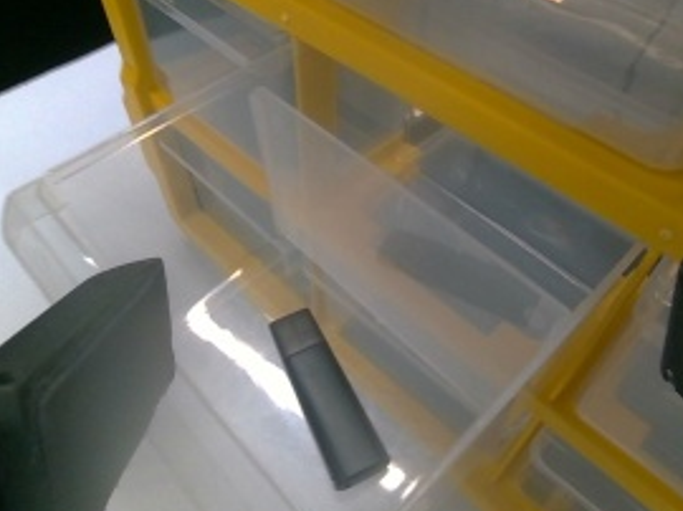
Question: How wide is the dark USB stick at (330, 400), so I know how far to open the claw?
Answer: 0.7 in.

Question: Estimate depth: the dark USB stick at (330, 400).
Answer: 7.0 in.

